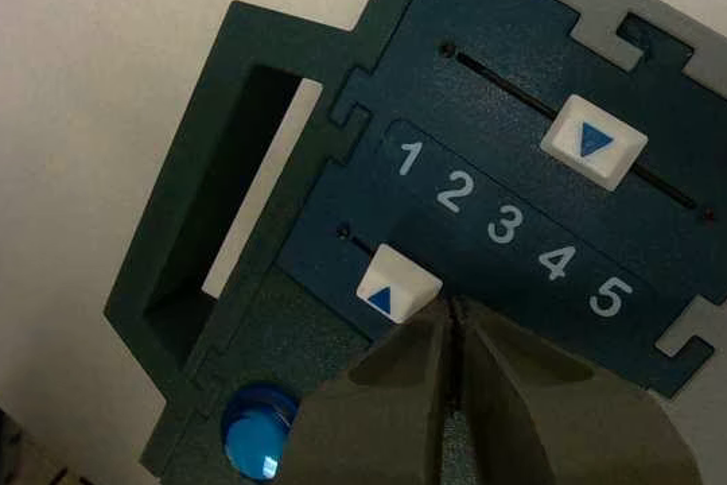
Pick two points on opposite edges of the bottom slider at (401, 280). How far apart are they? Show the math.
True size ≈ 1.5 cm
Endpoints: (381, 313), (414, 262)
Apparent size = √((414 - 381)² + (313 - 262)²) = 61 px
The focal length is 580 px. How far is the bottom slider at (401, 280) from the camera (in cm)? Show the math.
Depth = focal length · true size / apparent size = 580 · 1.5 / 61 = 14.3 cm
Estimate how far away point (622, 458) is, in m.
0.069
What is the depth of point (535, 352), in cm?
10.0
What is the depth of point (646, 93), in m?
0.123
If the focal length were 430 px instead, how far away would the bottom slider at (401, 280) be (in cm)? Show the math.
Depth = focal length · true size / apparent size = 430 · 1.5 / 61 = 10.6 cm
